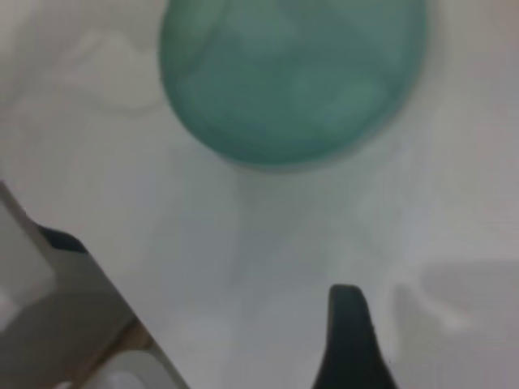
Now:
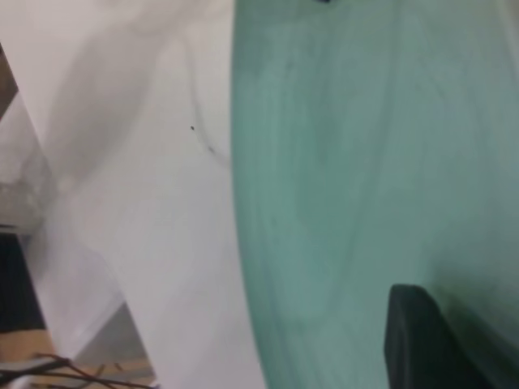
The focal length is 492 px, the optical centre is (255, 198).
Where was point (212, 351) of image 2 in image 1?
[209, 299]
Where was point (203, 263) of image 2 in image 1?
[192, 223]
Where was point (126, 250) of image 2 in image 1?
[94, 223]
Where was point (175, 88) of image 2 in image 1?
[142, 68]
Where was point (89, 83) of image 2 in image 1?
[28, 63]
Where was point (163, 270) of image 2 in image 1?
[144, 236]
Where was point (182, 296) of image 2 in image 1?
[169, 256]
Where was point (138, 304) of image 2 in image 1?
[115, 272]
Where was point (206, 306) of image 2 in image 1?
[198, 261]
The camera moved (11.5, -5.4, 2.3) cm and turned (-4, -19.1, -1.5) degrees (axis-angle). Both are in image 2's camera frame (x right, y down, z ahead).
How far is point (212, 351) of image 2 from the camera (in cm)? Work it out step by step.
In image 1: (209, 299)
Lens distortion: small
Corrected for the turn = (209, 299) rotated by (4, 19.1, 1.5) degrees = (373, 266)
Shift in x = 373 - 212 = 161 px
Pixels from centre = 373 - 255 = 118 px
Depth = (focal length * move right - pixels from centre * move ahead) / shift = (492 * 11.5 - 118 * 2.3) / 161 = (5658 - 271.4) / 161 = 5386.6 / 161 = 33.5 cm
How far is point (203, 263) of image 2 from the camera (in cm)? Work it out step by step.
In image 1: (192, 223)
Lens distortion: small
Corrected for the turn = (192, 223) rotated by (4, 19.1, 1.5) degrees = (358, 189)
Shift in x = 358 - 203 = 155 px
Pixels from centre = 358 - 255 = 103 px
Depth = (focal length * move right - pixels from centre * move ahead) / shift = (492 * 11.5 - 103 * 2.3) / 155 = (5658 - 236.9) / 155 = 5421.1 / 155 = 35.0 cm
